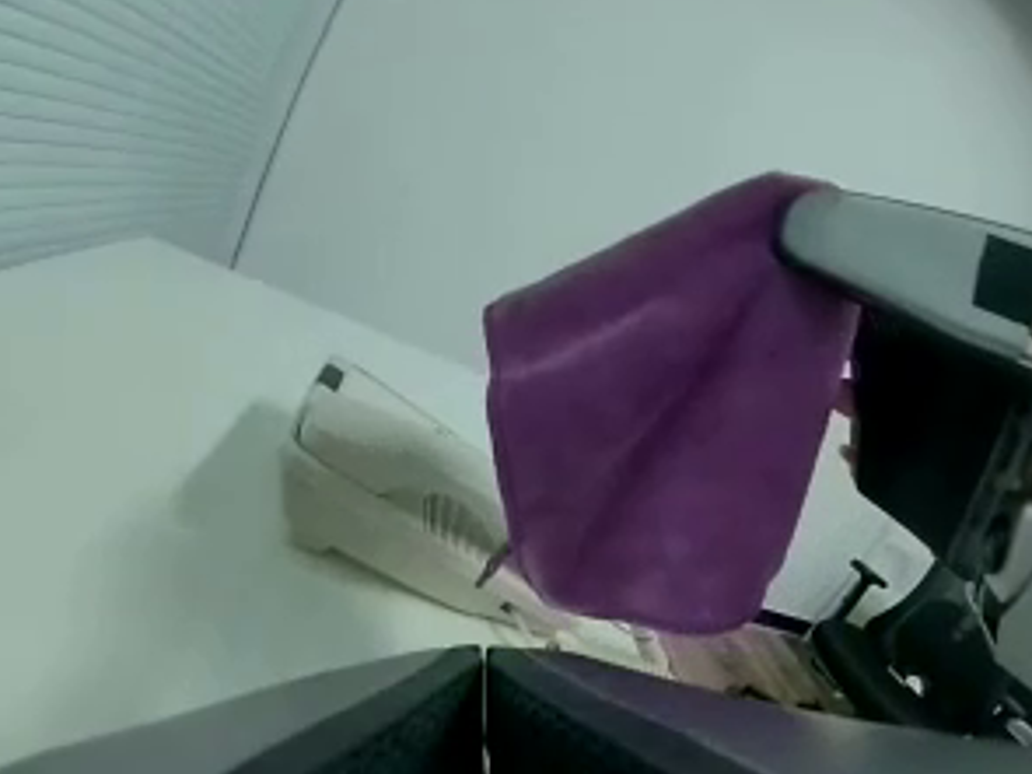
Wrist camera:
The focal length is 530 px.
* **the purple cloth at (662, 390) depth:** 17.2 cm
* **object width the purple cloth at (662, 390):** 11.6 cm
